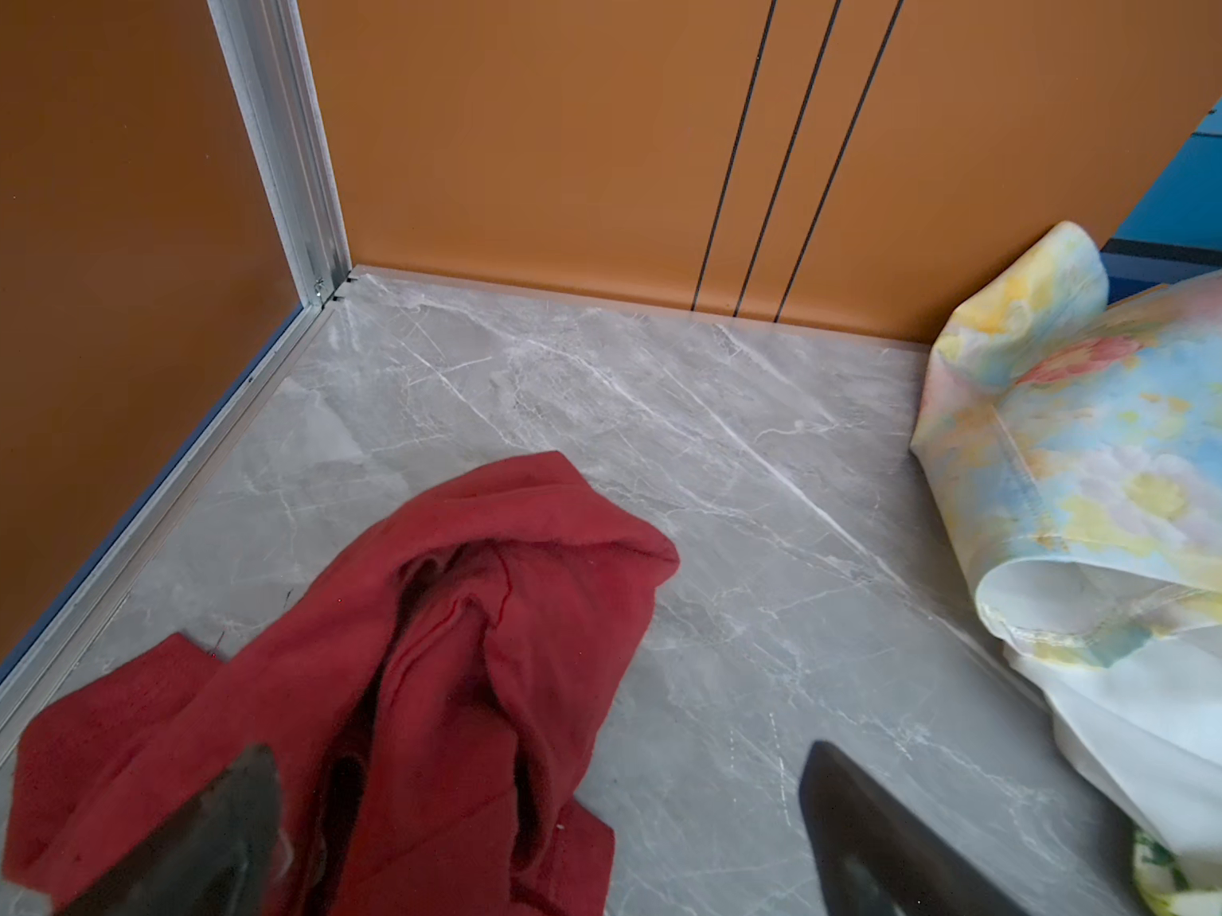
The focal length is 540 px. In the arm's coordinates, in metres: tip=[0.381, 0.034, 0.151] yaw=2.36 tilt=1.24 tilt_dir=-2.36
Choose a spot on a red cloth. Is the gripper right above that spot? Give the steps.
Red cloth: pixel (426, 691)
Spot straight below the gripper: (524, 895)
Offset right in the image ≈ -0.029 m
Offset up in the image ≈ 0.031 m
Image right, in the arm's axes = (cos(yaw), sin(yaw)) = (cos(2.36), sin(2.36)) = (-0.710, 0.704)
Image up, in the arm's axes = (-sin(yaw), cos(yaw)) = (-0.704, -0.710)
Move = offset right × image right + offset up × image up = -0.029 × (-0.710, 0.704) + 0.031 × (-0.704, -0.710) = (-0.001, -0.042) m
New position = tip + move = (0.381, 0.034) + (-0.001, -0.042) = (0.380, -0.008) m
Distance to move = √((-0.001)² + (-0.042)²) = 0.042 m
Lined up (within 0.02 m)? 0.042 ≥ 0.02, so no
